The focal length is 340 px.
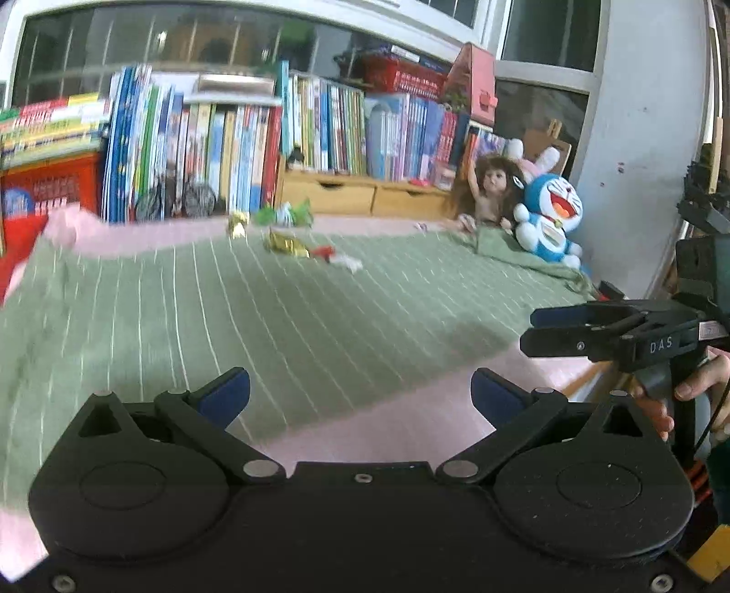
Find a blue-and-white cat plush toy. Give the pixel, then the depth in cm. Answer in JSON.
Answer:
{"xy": [550, 218], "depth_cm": 72.3}

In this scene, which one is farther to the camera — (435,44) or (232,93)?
(435,44)

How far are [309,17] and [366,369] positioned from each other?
2.888ft

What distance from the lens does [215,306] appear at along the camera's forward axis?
1.169 ft

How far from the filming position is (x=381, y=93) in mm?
774

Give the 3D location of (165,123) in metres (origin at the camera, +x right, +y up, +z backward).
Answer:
(-0.363, 0.309, -0.509)

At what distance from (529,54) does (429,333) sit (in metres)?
1.064

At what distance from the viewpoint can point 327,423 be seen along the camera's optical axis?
25.3 centimetres

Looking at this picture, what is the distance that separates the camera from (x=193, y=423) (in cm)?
7.1

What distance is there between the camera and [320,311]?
39.2cm

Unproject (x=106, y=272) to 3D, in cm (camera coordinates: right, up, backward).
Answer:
(-32.6, 2.3, -35.2)

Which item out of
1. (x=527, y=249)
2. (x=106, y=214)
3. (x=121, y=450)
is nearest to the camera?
(x=121, y=450)

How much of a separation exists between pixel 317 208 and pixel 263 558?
74.9cm

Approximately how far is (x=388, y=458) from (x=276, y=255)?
356 mm

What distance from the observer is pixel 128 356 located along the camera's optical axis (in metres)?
0.251

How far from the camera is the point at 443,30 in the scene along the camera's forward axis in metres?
0.816

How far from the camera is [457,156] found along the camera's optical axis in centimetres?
89.2

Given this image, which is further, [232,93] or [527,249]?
[527,249]

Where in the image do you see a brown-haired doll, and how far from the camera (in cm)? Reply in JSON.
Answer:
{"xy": [491, 191], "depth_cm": 81.5}
